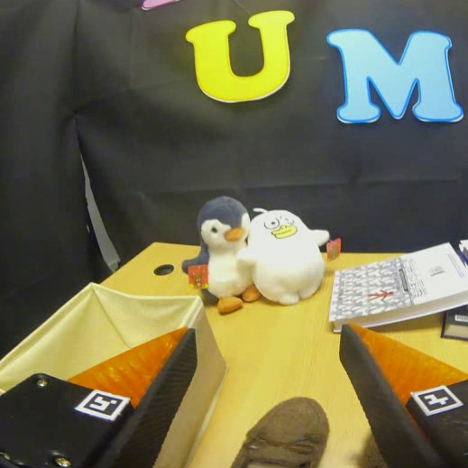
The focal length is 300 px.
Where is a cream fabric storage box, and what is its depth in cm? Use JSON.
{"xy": [109, 320], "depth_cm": 37.2}
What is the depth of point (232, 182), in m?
0.853
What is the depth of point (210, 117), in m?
0.794
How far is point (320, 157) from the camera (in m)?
0.768
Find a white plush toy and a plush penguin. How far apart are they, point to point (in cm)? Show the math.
White plush toy: at (281, 252), depth ≈ 53.0 cm
Plush penguin: at (221, 221), depth ≈ 51.8 cm
Difference across the image ≈ 12.6 cm
Depth difference = 53.0 - 51.8 = 1.2 cm
Total distance = √(difference across the image² + depth difference²) = √(12.6² + 1.2²) = 12.7 cm
